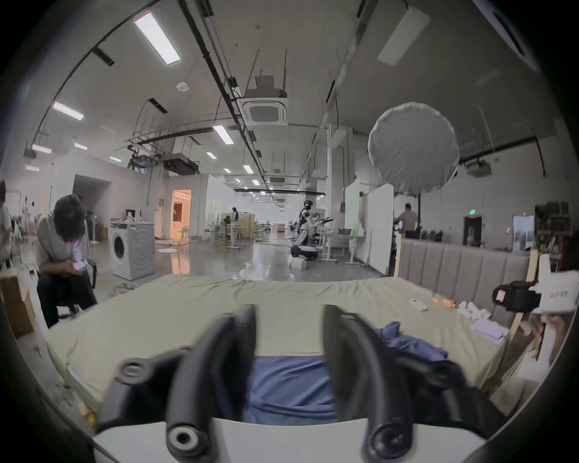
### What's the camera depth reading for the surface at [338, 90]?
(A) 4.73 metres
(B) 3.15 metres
B

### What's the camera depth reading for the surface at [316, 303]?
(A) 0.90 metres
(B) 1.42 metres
A

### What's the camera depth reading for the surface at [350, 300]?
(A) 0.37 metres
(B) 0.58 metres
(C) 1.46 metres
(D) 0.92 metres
D

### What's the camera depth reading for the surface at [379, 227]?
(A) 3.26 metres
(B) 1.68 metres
A

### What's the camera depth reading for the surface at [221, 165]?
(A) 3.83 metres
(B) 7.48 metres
B

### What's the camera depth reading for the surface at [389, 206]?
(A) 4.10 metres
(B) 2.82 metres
B

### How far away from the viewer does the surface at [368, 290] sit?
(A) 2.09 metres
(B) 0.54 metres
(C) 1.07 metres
C

